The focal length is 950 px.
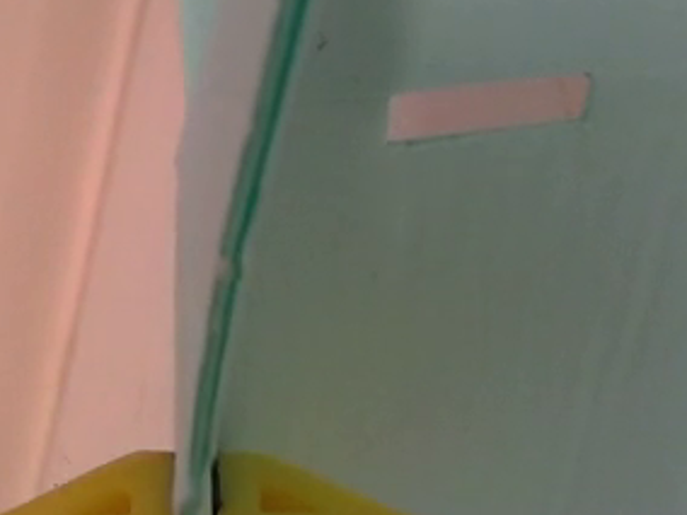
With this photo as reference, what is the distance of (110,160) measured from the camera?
1.521 feet

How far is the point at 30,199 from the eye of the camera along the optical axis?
47.0cm

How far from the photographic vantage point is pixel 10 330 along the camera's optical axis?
19.14 inches

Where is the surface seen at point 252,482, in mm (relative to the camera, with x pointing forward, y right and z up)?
(86, -8, -20)

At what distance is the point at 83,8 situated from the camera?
454 millimetres

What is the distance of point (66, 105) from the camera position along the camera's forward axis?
0.47 metres

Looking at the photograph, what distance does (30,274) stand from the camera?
483mm

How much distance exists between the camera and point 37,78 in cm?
45.2

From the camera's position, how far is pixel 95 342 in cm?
46.4

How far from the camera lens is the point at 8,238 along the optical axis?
46.9 cm
